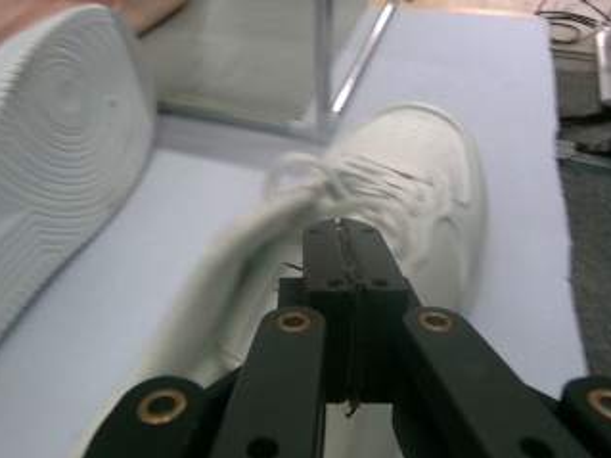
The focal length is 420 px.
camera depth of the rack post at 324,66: 26.8cm
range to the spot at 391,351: 7.8cm
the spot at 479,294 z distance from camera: 23.1cm
